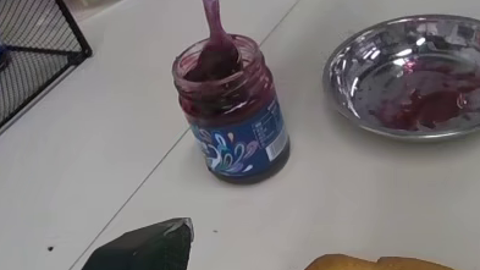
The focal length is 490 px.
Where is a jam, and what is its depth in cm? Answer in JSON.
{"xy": [233, 111], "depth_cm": 27.5}
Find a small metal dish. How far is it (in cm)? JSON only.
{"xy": [418, 77], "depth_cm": 35.6}
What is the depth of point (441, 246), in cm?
26.3
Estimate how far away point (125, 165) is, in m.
0.349
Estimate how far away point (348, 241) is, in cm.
27.5
